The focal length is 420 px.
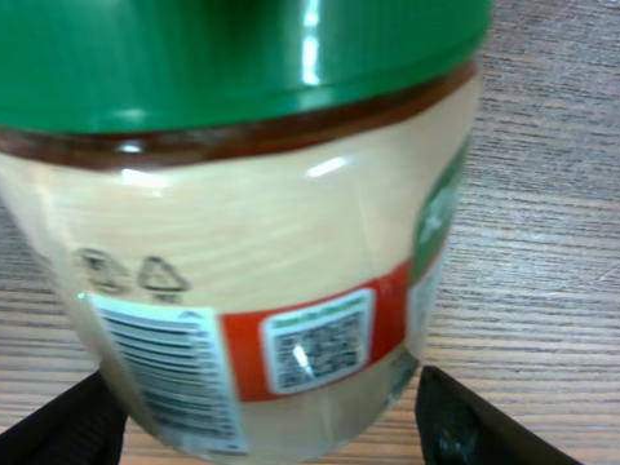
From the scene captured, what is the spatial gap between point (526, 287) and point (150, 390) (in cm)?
12.5

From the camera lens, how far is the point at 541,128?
0.355 ft

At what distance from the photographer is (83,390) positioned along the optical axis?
7.3 centimetres

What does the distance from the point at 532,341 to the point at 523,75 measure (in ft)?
0.34

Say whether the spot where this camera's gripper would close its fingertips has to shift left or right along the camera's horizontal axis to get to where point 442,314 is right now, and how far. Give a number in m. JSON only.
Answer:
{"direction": "right", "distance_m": 0.054}

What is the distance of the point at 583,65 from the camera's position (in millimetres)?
99

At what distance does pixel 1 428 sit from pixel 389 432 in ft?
0.57

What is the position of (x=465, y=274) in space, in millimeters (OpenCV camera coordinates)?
(49, 13, 137)

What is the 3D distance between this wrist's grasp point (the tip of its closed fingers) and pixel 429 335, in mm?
78

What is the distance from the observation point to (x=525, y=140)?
0.11m

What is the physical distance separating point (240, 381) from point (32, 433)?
0.03m

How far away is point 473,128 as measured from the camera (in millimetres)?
107

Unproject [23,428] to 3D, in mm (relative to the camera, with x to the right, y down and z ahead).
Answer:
(-44, 30, 60)

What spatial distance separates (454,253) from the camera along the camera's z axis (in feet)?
0.43

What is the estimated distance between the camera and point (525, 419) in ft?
0.64

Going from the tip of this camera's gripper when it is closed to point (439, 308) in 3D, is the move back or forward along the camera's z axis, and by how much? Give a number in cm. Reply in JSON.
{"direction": "forward", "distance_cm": 5.1}

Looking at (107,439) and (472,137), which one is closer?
(107,439)

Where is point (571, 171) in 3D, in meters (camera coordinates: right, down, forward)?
(0.069, -0.016, 0.117)

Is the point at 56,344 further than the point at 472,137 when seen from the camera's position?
Yes

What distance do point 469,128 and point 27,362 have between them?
0.17 meters

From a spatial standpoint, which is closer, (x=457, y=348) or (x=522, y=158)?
(x=522, y=158)

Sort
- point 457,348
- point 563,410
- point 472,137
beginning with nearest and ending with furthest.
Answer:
point 472,137 → point 457,348 → point 563,410

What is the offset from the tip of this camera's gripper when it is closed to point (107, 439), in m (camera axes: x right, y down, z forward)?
(-0.032, 0.007, -0.014)

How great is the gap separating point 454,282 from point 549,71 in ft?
0.22

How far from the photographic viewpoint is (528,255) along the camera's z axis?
0.13 m

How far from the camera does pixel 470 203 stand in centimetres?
12.0

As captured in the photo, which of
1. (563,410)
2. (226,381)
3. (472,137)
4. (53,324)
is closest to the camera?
(226,381)
